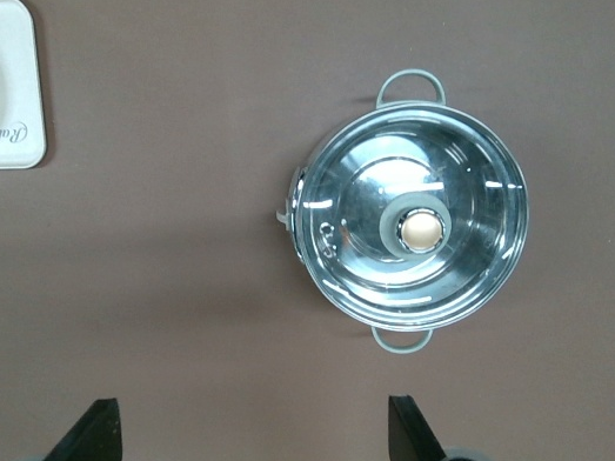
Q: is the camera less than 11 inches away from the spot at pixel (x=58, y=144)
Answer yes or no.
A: no
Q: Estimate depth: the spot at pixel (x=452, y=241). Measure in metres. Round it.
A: 0.55 metres
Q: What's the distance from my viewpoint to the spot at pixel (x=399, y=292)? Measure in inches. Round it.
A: 22 inches
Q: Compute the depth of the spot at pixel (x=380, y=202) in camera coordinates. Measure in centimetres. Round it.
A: 56 centimetres
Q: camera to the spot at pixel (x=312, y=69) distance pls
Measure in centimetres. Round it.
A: 59 centimetres
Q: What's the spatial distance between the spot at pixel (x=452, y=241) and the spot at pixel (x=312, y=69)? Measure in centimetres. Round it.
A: 28 centimetres
